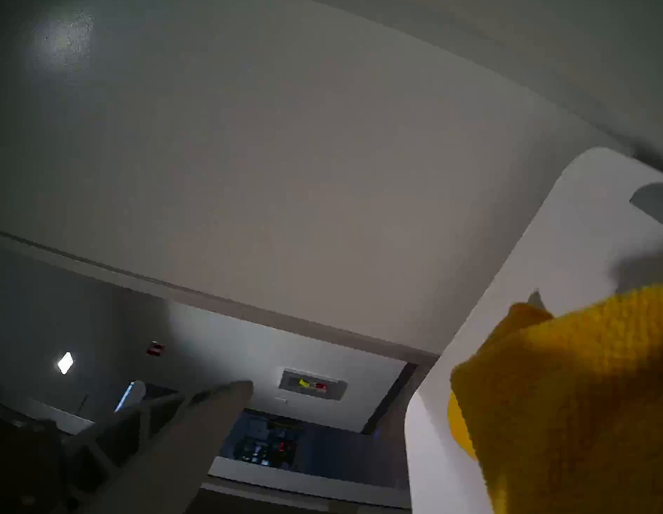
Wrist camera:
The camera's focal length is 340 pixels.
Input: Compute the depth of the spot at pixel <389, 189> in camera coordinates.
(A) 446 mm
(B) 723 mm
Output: (A) 446 mm
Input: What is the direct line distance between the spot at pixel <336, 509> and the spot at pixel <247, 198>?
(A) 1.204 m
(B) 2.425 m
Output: (A) 1.204 m
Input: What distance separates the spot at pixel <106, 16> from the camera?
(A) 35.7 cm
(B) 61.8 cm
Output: (A) 35.7 cm
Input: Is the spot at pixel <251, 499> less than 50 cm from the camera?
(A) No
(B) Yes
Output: (A) No
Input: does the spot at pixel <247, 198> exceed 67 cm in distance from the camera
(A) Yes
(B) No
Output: (B) No
